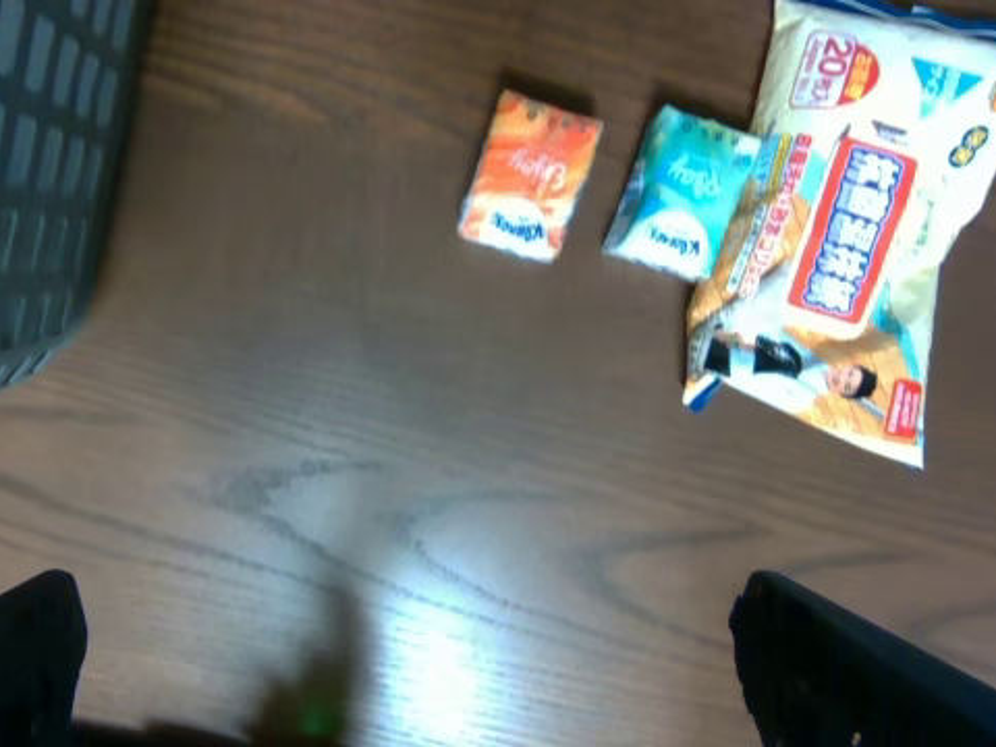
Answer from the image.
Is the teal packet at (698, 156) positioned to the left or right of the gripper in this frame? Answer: The answer is right.
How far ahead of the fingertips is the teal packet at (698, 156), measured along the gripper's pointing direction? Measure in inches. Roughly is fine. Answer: Estimated 11 in.
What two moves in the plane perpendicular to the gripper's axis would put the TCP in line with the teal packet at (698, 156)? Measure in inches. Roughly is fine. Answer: Shift 6 in right and 1 in up.
